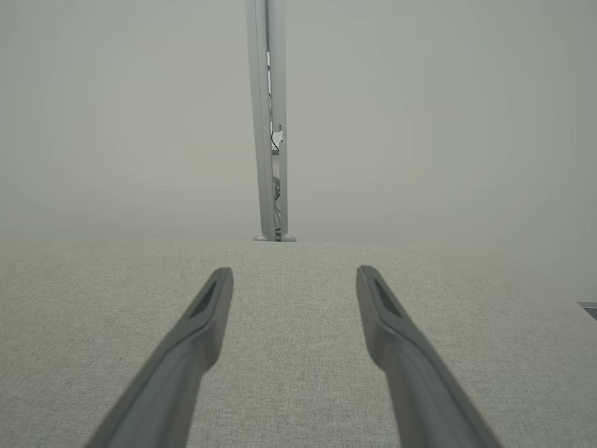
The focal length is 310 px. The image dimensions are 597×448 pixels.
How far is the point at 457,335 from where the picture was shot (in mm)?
285

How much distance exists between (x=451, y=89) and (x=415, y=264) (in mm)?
423

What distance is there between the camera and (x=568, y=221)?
28.61 inches

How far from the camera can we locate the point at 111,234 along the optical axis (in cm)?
80.1

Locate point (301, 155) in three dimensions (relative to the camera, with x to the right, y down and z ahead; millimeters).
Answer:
(6, -156, 713)

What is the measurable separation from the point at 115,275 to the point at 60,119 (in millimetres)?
546

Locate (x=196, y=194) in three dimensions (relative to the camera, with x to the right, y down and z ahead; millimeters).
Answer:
(-250, -72, 750)

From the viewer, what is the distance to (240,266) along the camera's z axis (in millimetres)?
391

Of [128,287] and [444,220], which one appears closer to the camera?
[128,287]

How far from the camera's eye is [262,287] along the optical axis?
0.348m

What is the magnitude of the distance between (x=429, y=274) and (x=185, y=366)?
0.376 metres

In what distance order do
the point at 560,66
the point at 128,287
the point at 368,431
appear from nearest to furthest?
the point at 368,431
the point at 128,287
the point at 560,66

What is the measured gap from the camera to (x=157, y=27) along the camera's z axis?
0.622 m

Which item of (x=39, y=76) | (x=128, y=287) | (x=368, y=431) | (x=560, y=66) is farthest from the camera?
(x=39, y=76)

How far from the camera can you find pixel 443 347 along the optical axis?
0.270 meters

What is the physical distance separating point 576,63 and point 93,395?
906 millimetres

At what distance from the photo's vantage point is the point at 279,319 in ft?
0.970

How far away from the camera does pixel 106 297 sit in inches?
12.70

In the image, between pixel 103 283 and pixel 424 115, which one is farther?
pixel 424 115

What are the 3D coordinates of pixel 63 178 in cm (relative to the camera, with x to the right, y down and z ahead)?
(-58.4, -11.2, 74.7)

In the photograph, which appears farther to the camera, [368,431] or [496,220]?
[496,220]

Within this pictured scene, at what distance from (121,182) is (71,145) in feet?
0.441

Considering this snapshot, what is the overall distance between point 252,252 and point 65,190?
2.053ft
